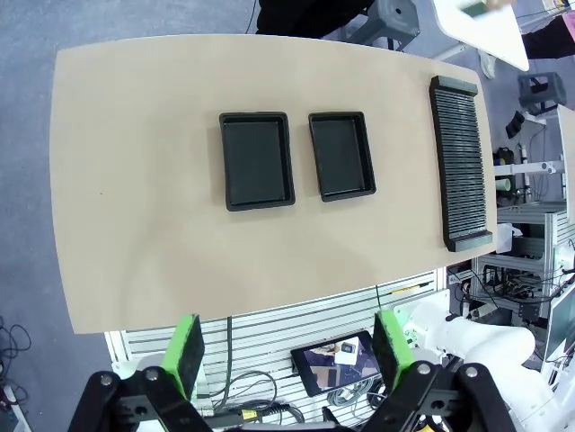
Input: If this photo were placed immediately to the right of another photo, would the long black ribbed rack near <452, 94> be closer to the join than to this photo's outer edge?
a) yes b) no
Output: b
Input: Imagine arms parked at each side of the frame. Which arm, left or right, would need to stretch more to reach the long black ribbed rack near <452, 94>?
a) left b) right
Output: a
